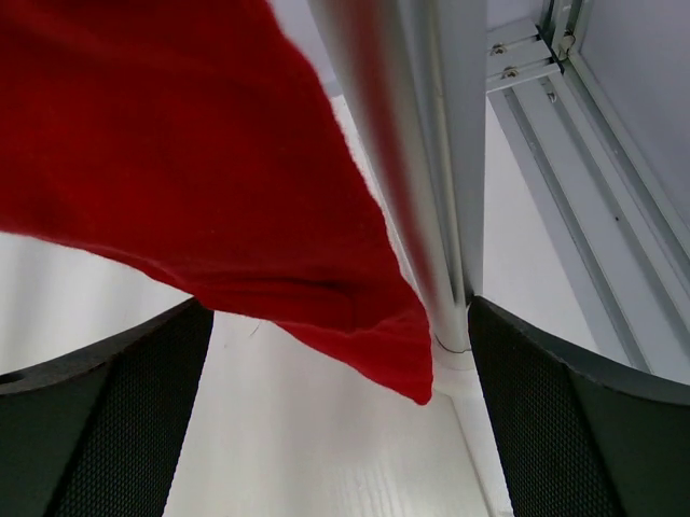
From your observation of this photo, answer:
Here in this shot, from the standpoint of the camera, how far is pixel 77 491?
0.078 meters

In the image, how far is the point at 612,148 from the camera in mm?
314

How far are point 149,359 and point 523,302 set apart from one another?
223 mm

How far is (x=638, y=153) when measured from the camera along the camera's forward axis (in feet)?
1.012

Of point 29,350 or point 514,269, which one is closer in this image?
point 514,269

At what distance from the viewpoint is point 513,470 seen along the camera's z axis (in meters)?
0.112

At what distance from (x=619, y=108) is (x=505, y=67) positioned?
3.80 inches

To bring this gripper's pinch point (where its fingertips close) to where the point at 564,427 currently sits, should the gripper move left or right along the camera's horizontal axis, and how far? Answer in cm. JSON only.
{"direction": "right", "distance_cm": 4.8}

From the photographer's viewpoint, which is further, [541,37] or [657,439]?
[541,37]

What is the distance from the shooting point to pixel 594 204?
0.294 meters

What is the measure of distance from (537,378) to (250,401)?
0.220 meters

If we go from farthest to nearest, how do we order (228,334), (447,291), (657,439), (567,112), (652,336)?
(567,112) > (228,334) > (652,336) > (447,291) > (657,439)

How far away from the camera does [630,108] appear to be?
1.055ft

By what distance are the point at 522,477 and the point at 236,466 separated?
0.207 m

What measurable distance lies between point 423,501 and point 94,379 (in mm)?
207

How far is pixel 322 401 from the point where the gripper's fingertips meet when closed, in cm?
13.9

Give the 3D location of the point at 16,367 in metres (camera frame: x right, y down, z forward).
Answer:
(-0.266, 0.088, 0.336)

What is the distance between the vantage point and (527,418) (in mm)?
103

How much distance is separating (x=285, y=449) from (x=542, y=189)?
0.248 meters

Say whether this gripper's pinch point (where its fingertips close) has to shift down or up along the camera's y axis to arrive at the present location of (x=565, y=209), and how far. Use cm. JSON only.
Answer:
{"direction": "up", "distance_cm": 5.2}

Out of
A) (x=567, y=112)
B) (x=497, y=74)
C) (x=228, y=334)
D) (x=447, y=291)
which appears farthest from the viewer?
(x=497, y=74)

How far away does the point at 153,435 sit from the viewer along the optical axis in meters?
0.107

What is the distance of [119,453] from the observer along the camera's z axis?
90mm

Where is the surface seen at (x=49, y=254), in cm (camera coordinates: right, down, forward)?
(-27.0, -0.3, 37.9)

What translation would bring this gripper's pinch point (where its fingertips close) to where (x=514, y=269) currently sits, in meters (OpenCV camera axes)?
(0.111, -0.010, 0.121)

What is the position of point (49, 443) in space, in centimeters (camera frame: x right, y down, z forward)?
(-4.9, 3.1, 6.9)

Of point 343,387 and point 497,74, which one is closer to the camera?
point 343,387
